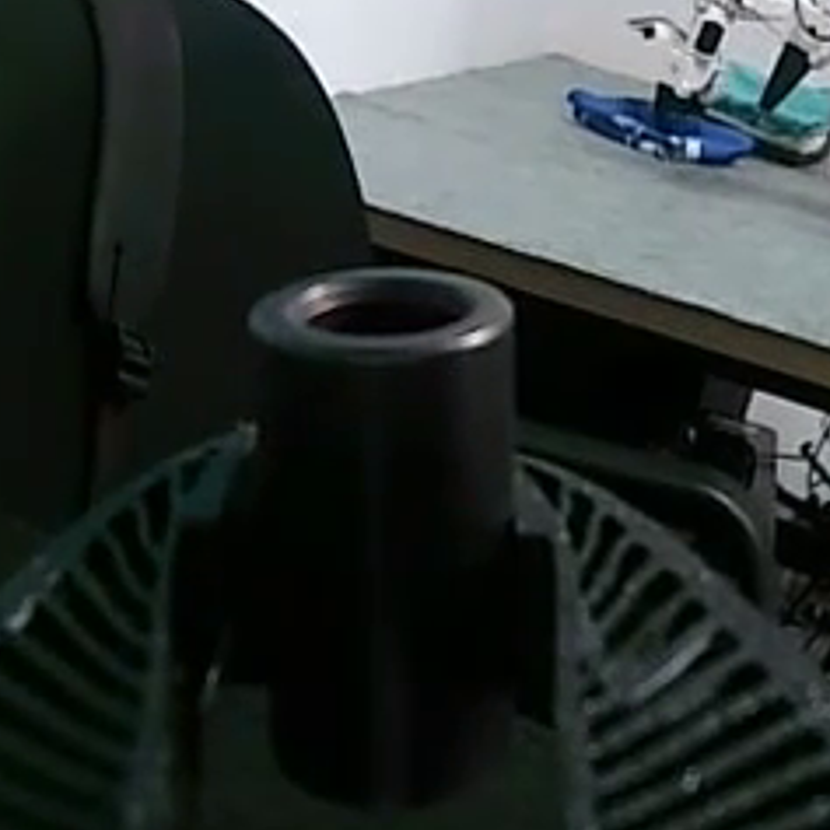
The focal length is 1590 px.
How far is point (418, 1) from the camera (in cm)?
143.4
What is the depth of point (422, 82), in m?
1.550
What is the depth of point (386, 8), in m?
1.366
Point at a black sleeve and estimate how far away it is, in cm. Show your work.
Pixel: (379, 604)
Edge pixels: (371, 271), (371, 807)
Size in the image = 807 - 271 = 536 px
Physical size ≈ 4.1 cm
Depth = focal length × physical size / size in the image = 1590 × 4.1 / 536 = 12.2 cm
